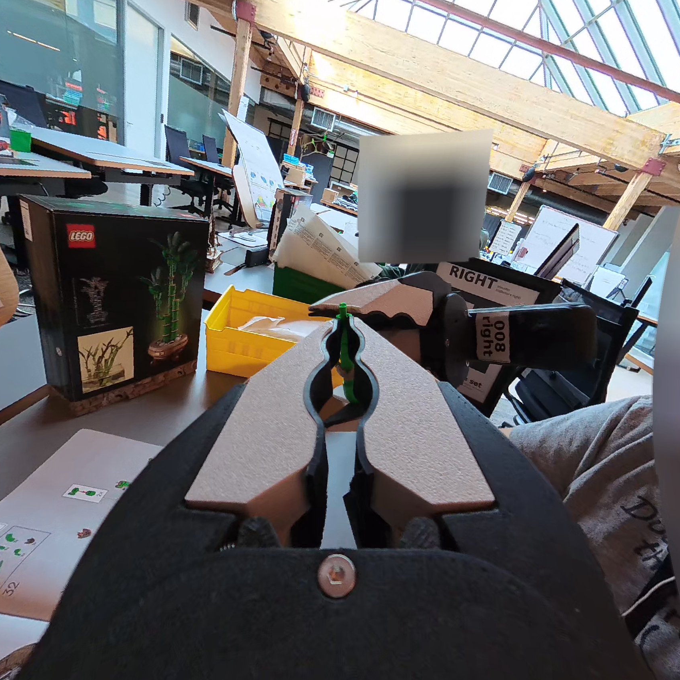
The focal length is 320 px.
- how much further back is the spot at [31, 177] compared to the spot at [97, 383]
Reply in plain English.
- About 1.23 meters.
- Let me know whether the spot at [421, 500] is farther from the camera than 0.03 meters.
- yes
- Check: the spot at [477, 285] nearer than 1.4 meters to camera?
- yes
